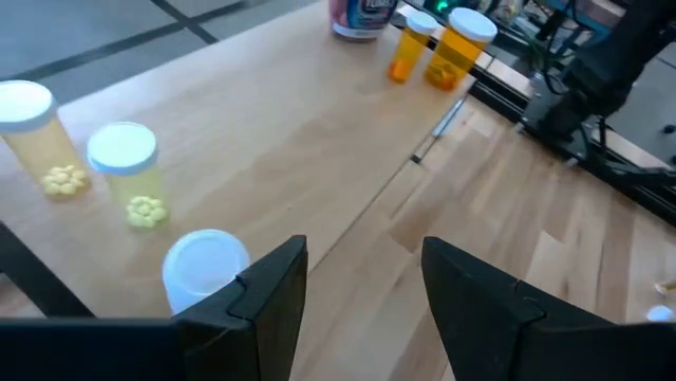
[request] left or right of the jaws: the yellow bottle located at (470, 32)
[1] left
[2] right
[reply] [2] right
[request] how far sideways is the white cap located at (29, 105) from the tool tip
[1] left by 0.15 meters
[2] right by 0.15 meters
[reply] [1] left by 0.15 meters
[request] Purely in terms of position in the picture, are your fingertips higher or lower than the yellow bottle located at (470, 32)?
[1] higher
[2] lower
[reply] [2] lower
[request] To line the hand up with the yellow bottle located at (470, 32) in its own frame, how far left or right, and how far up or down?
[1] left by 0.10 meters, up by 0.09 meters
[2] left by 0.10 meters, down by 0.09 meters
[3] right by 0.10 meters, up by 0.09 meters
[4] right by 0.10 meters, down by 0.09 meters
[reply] [3] right by 0.10 meters, up by 0.09 meters
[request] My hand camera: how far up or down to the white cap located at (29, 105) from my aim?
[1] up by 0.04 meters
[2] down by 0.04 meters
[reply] [1] up by 0.04 meters
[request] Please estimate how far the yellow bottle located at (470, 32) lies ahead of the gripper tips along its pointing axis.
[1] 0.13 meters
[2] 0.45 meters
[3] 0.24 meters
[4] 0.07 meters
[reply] [3] 0.24 meters
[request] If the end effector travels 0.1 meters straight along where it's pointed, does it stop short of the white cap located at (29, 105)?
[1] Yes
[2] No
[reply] [2] No
